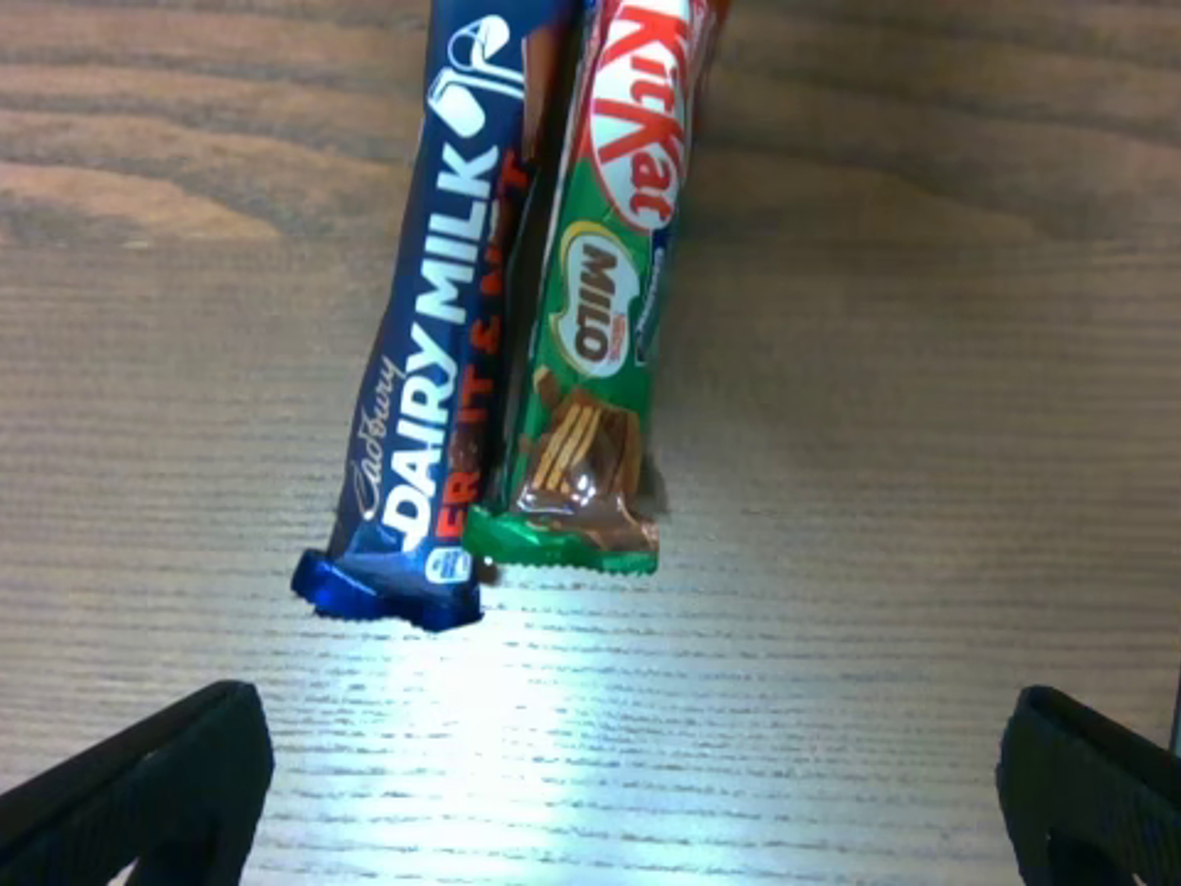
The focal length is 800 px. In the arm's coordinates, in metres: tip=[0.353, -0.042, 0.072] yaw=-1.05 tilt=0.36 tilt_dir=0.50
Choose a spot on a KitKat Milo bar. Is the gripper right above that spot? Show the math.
KitKat Milo bar: pixel (562, 518)
Where the gripper would land: (618, 585)
Offset right in the picture ~ -0.011 m
Offset up in the picture ~ 0.015 m
Picture right, in the arm's axes = (cos(yaw), sin(yaw)) = (cos(-1.05), sin(-1.05)) = (0.498, -0.867)
Picture up, in the arm's axes = (-sin(yaw), cos(yaw)) = (0.867, 0.498)
Move = offset right * picture right + offset up * picture up = -0.011 * (0.498, -0.867) + 0.015 * (0.867, 0.498) = (0.008, 0.017) m
Target = tip + move = (0.353, -0.042) + (0.008, 0.017) = (0.361, -0.025) m
Distance to move = sqrt(0.008**2 + 0.017**2) = 0.019 m
Lined up (within 0.02 m)? 0.019 < 0.02, so yes
